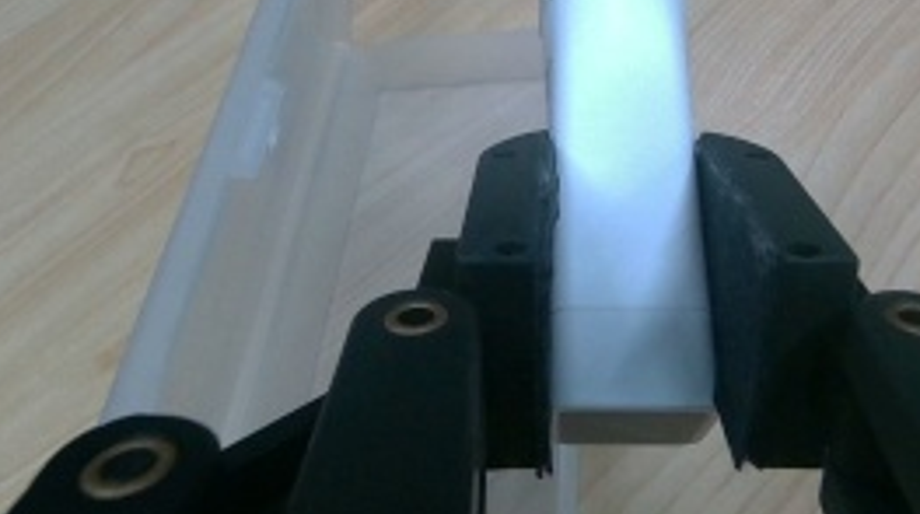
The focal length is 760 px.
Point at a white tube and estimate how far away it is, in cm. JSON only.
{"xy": [631, 340], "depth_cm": 9.0}
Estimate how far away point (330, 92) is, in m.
0.219
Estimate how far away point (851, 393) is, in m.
0.073
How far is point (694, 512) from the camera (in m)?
0.160
